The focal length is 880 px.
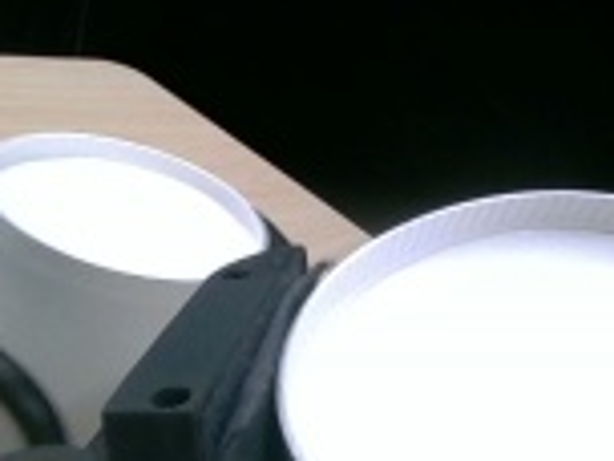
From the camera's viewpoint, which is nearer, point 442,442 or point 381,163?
point 442,442

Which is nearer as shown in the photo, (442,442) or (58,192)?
(442,442)

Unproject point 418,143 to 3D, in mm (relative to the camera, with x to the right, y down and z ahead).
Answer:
(164, -125, 1269)

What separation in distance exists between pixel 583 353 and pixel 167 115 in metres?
0.552

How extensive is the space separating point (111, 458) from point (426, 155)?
1211mm

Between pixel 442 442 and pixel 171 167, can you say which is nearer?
pixel 442 442

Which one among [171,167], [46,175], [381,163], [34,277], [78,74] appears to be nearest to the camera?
[34,277]

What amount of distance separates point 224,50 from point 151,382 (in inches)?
56.61

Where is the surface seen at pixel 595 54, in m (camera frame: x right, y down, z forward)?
(0.369, -0.226, 1.083)

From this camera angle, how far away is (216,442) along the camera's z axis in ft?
0.249

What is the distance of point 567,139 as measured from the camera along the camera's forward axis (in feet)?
3.685

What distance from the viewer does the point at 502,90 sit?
117.4cm

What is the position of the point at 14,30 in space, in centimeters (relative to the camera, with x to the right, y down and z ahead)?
(-45.9, -32.1, 153.1)

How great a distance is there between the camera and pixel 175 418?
7.3cm

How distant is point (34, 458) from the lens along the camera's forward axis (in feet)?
0.247

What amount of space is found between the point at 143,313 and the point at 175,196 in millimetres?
38

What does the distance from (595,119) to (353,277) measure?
42.29 inches

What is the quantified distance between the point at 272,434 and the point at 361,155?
4.132 ft

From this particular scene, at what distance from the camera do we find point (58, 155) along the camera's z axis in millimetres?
191

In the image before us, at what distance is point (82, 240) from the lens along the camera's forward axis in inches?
6.38

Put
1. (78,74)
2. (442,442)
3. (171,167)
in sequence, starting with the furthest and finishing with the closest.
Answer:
1. (78,74)
2. (171,167)
3. (442,442)

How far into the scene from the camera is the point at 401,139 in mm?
1288

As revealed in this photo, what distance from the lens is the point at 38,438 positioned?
0.490 feet
